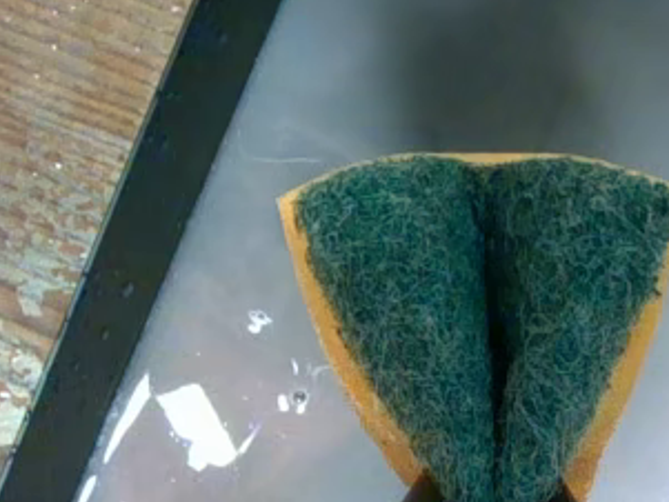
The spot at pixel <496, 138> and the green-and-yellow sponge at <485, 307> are 0.11 m apart.
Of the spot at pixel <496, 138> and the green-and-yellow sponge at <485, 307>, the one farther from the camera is the spot at pixel <496, 138>.
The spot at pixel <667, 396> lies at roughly 0.20 m from the camera.
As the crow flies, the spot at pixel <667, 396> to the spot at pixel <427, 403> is 0.15 m.
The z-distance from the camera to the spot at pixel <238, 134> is 0.20 m.
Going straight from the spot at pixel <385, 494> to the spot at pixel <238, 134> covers 0.11 m.
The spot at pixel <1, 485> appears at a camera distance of 0.17 m.
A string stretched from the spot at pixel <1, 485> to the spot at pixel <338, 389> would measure 0.08 m.
